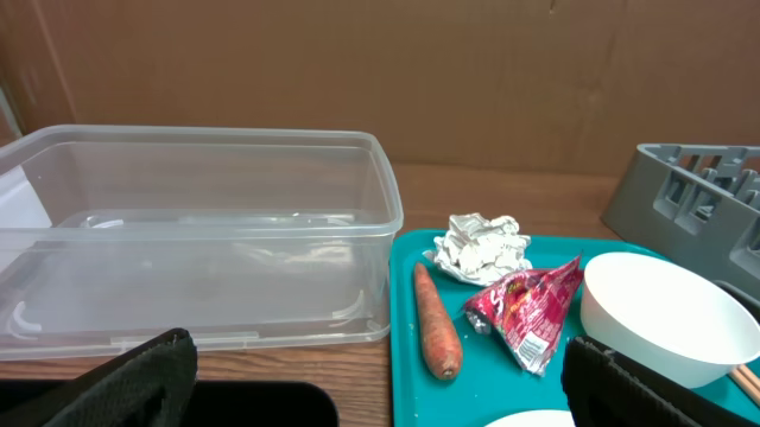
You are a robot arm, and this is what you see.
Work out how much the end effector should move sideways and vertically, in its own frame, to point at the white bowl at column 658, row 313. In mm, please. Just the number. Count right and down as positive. (211, 124)
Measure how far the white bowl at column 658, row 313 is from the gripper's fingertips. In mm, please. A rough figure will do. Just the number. 292
